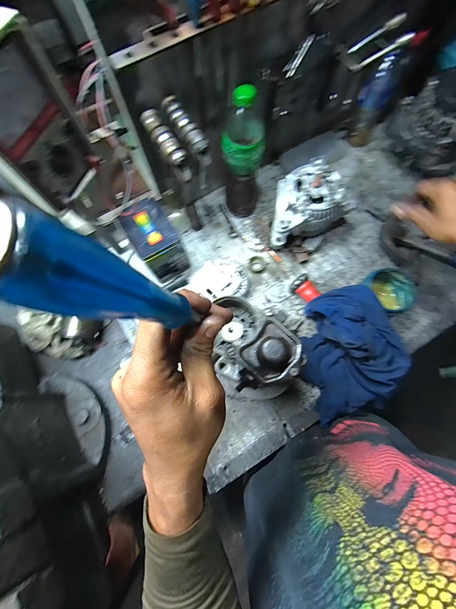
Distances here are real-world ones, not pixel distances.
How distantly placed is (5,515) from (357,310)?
0.560 m

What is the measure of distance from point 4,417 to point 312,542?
43.0 centimetres

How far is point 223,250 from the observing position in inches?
24.77

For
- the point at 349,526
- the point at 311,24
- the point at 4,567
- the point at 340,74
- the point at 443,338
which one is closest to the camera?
the point at 349,526

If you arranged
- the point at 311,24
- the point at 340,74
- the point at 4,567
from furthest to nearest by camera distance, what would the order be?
the point at 340,74
the point at 311,24
the point at 4,567

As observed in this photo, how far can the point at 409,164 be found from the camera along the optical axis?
2.212 feet

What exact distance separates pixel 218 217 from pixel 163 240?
0.669 ft

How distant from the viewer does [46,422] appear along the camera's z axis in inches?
17.95

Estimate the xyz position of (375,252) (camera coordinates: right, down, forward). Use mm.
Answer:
(353, -124, 625)

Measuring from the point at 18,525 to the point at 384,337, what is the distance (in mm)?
589

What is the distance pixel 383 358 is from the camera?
1.514 ft

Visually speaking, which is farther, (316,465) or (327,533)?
(316,465)

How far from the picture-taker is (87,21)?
1.020 feet

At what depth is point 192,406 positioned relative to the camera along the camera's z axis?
174 millimetres

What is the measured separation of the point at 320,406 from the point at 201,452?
408mm

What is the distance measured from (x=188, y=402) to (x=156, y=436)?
2.8cm

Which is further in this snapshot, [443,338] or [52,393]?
[443,338]

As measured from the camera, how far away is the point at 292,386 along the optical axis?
532 millimetres

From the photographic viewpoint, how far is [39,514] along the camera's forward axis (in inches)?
13.10

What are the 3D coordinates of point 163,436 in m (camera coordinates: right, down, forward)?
(-0.041, 0.085, 0.166)

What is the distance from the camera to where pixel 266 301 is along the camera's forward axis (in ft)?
1.932

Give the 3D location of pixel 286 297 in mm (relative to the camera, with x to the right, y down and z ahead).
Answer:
(133, -15, 593)
